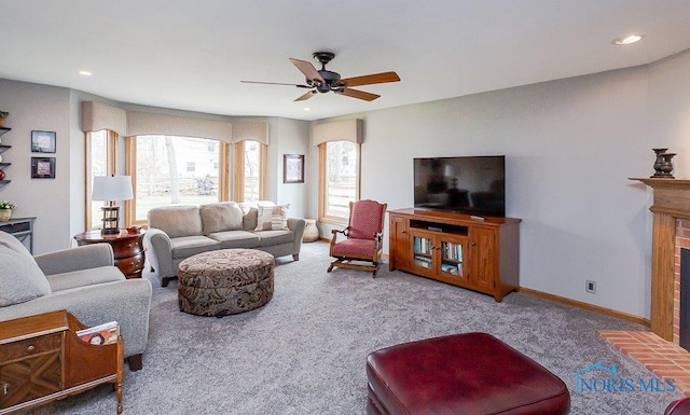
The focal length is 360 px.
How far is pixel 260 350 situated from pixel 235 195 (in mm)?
4218

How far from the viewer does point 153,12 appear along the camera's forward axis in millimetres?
2309

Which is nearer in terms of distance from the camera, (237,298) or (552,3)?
(552,3)

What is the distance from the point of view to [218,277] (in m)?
3.29

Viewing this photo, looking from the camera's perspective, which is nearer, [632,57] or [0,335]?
[0,335]

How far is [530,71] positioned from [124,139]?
5.43m

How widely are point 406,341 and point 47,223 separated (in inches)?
173

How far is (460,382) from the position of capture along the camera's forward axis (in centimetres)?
156

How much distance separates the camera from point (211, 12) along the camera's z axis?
7.57ft

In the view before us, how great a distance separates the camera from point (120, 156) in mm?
5336

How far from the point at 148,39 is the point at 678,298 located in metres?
4.61

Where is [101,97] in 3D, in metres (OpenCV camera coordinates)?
(-3.32, -1.50, 4.93)

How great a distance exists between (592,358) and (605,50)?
237 centimetres

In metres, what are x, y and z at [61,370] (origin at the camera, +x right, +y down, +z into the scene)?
(-1.43, 0.82, 1.83)

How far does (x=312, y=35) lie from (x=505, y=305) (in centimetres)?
314

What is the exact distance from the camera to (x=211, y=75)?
149 inches

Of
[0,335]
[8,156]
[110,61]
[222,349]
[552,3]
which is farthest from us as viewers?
[8,156]

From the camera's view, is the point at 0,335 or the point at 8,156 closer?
the point at 0,335

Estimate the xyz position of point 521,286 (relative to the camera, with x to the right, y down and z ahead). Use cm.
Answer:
(204, 91, 418)

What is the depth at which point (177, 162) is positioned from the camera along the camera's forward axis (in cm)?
605

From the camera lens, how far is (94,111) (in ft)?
15.2

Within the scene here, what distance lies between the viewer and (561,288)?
3.84 m

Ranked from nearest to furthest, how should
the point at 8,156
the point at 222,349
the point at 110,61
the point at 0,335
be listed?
the point at 0,335 < the point at 222,349 < the point at 110,61 < the point at 8,156
